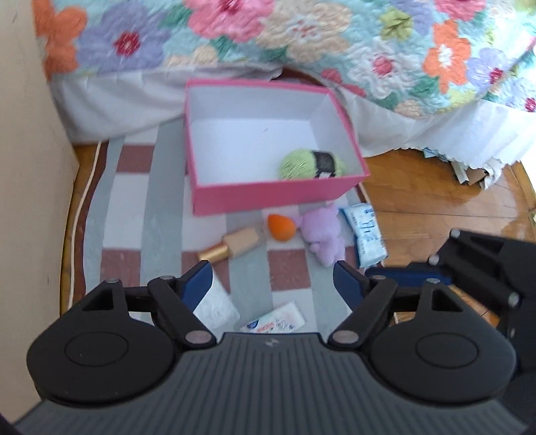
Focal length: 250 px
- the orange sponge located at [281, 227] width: 46 mm
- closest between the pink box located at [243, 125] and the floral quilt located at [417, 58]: the floral quilt
